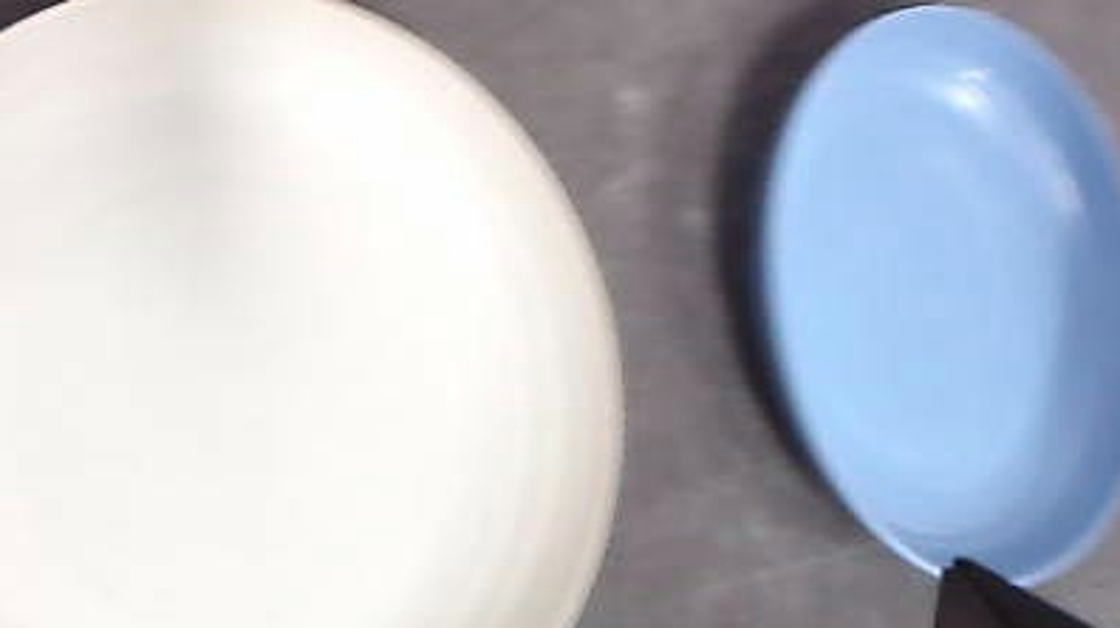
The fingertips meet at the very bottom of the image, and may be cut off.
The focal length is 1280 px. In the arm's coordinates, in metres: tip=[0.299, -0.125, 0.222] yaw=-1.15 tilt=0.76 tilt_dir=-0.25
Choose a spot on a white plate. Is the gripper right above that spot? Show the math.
White plate: pixel (205, 338)
Where the gripper would land: (25, 590)
Offset right in the picture ≈ 0.038 m
Offset up in the picture ≈ 0.061 m
Picture right, in the arm's axes = (cos(yaw), sin(yaw)) = (cos(-1.15), sin(-1.15)) = (0.408, -0.913)
Picture up, in the arm's axes = (-sin(yaw), cos(yaw)) = (0.913, 0.408)
Move = offset right × picture right + offset up × picture up = 0.038 × (0.408, -0.913) + 0.061 × (0.913, 0.408) = (0.071, -0.010) m
New position = tip + move = (0.299, -0.125) + (0.071, -0.010) = (0.370, -0.135) m
Distance to move = √(0.071² + (-0.010)²) = 0.072 m
Lined up (within 0.02 m)? 0.072 ≥ 0.02, so no
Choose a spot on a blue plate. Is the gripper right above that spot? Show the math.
Blue plate: pixel (960, 287)
Where the gripper would land: (25, 590)
Offset right in the picture ≈ 0.321 m
Offset up in the picture ≈ 0.104 m
Picture right, in the arm's axes = (cos(yaw), sin(yaw)) = (cos(-1.15), sin(-1.15)) = (0.408, -0.913)
Picture up, in the arm's axes = (-sin(yaw), cos(yaw)) = (0.913, 0.408)
Move = offset right × picture right + offset up × picture up = 0.321 × (0.408, -0.913) + 0.104 × (0.913, 0.408) = (0.226, -0.251) m
New position = tip + move = (0.299, -0.125) + (0.226, -0.251) = (0.525, -0.376) m
Distance to move = √(0.226² + (-0.251)²) = 0.338 m
Lined up (within 0.02 m)? 0.338 ≥ 0.02, so no
